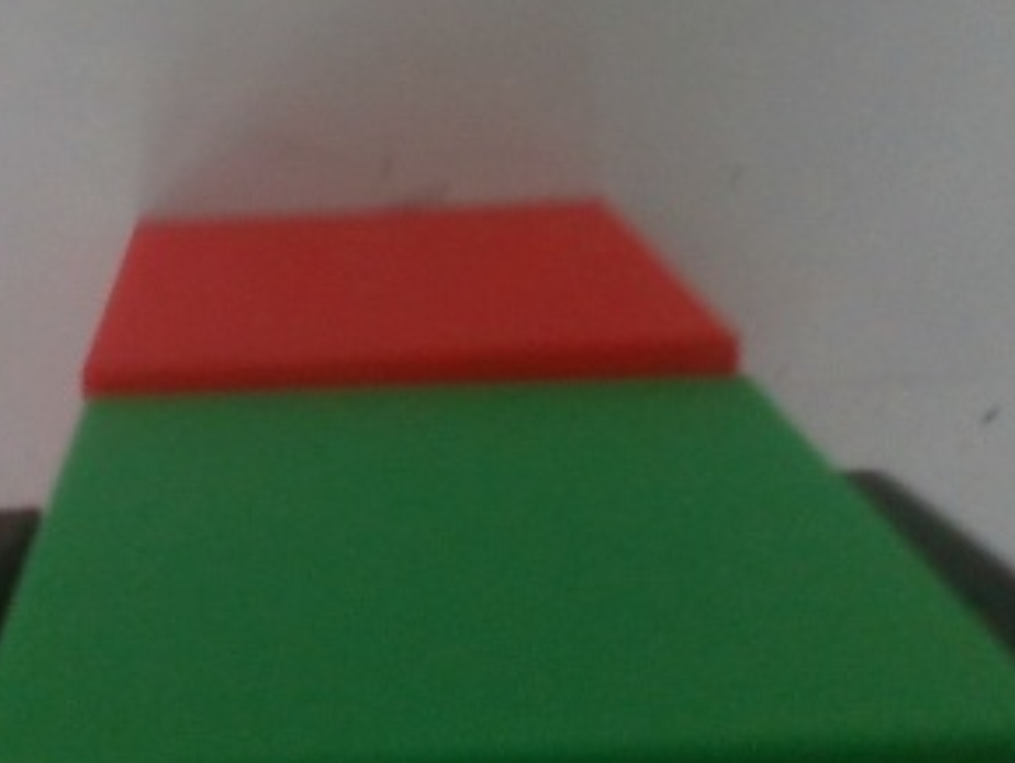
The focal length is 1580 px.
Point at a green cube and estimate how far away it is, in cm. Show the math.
Pixel: (474, 610)
Opposite edges: (12, 609), (964, 609)
Apparent size = 964 - 12 = 952 px
Physical size ≈ 5.6 cm
Depth = focal length * physical size / apparent size = 1580 * 5.6 / 952 = 9.3 cm
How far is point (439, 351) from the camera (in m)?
0.129
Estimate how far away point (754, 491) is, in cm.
10.9
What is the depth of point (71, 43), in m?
0.155
